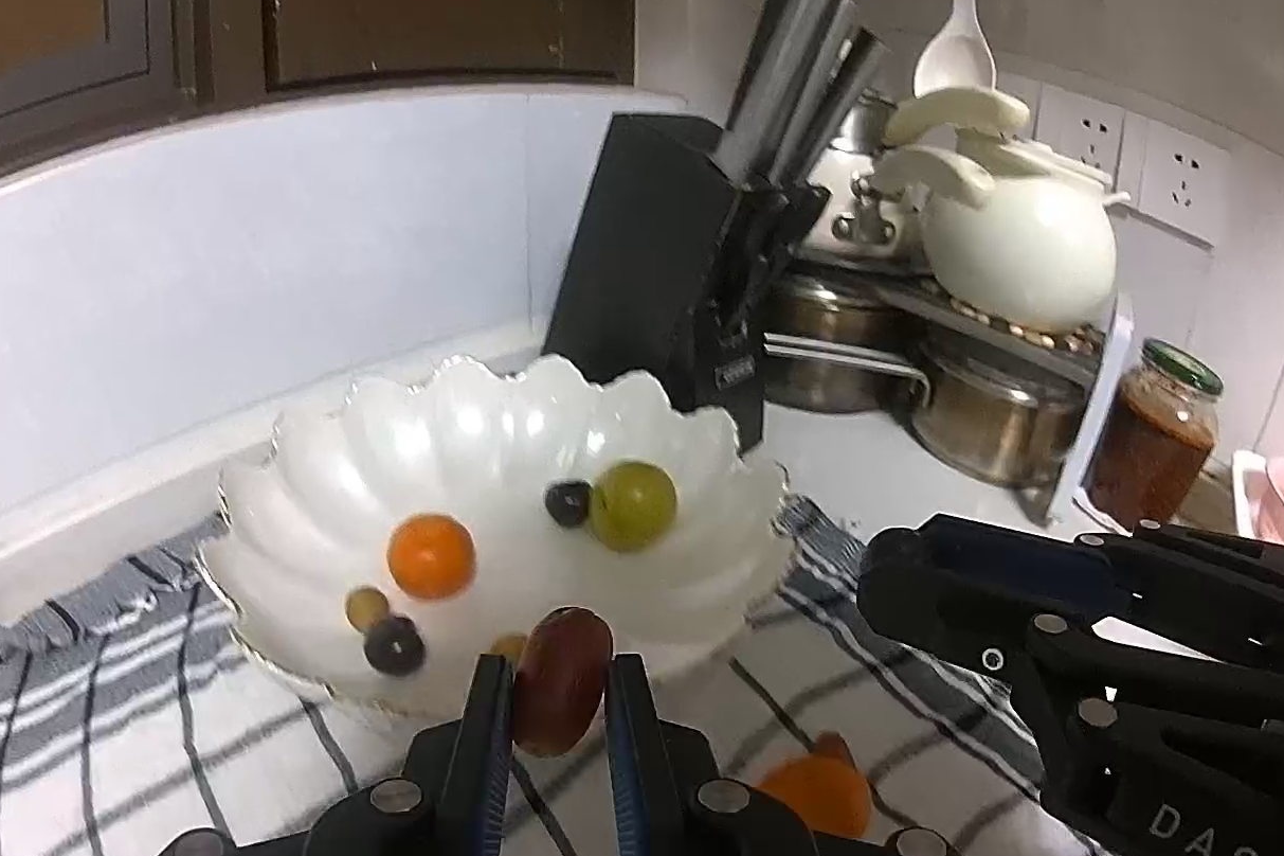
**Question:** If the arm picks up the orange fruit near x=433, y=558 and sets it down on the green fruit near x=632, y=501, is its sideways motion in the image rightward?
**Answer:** yes

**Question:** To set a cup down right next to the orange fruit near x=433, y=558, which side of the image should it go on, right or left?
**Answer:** left

